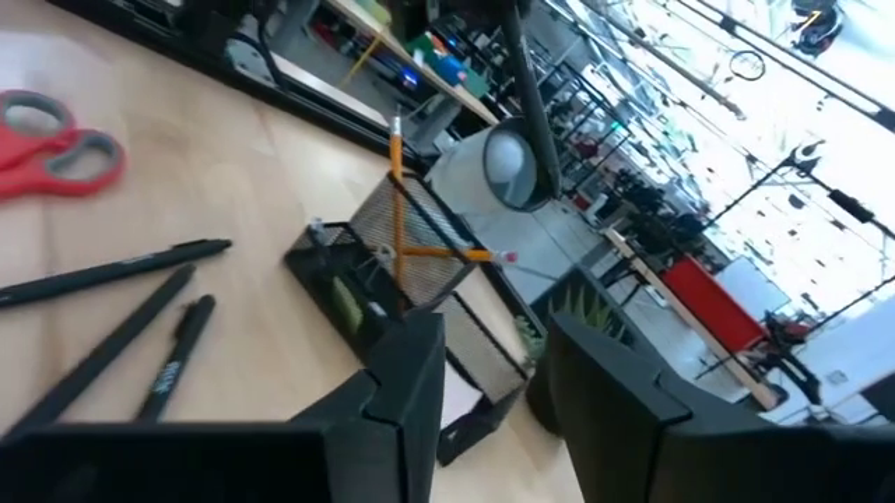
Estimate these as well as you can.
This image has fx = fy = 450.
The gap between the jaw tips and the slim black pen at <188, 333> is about 8.4 inches.
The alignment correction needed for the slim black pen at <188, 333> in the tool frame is 6.2 inches to the left and 2.9 inches down.
